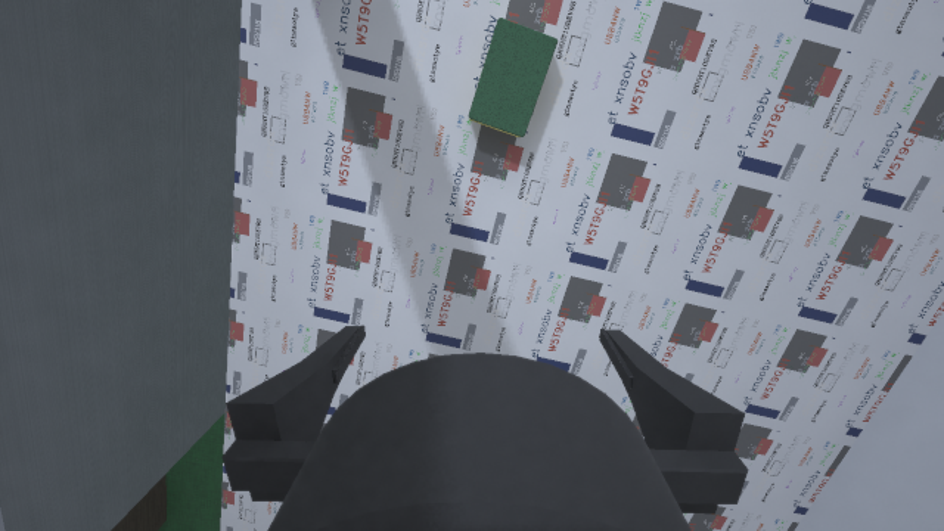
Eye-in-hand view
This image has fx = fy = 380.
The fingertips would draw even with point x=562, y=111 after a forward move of 33 centimeters.
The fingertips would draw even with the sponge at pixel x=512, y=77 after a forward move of 30 centimeters.
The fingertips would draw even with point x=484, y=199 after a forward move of 33 centimeters.
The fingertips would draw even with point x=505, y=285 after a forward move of 33 centimeters.
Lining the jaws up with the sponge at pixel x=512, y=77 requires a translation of 3 centimeters to the right and 13 centimeters up.
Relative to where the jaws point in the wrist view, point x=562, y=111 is 10 centimeters up.
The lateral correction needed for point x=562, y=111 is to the right.
